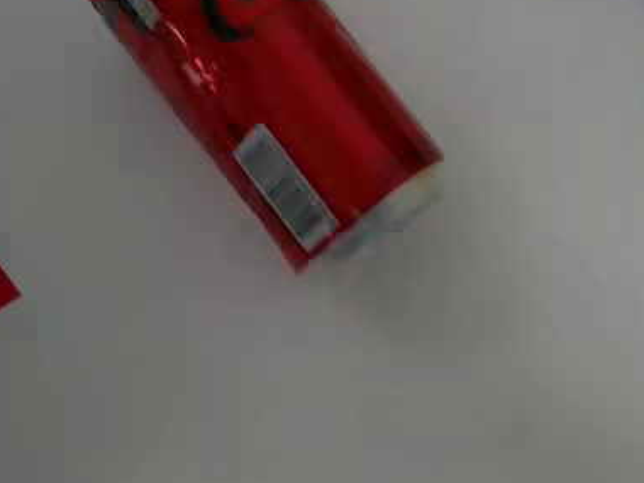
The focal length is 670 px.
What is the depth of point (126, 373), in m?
0.212
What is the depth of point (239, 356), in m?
0.214
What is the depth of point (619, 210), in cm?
22.1
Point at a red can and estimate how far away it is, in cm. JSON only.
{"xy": [261, 88], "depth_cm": 16.4}
